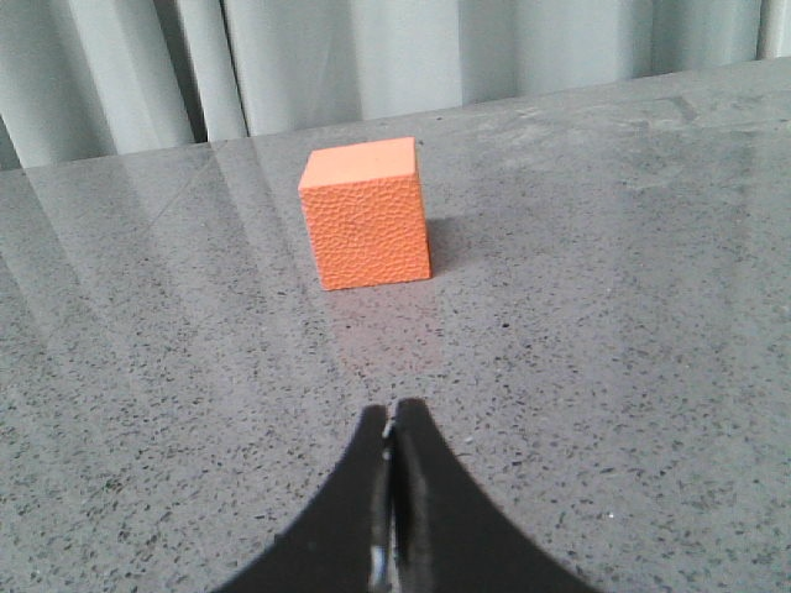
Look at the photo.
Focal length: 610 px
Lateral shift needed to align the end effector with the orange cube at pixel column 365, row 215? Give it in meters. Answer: 0.018 m to the left
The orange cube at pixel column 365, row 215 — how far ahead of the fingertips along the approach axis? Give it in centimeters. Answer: ~19.9 cm
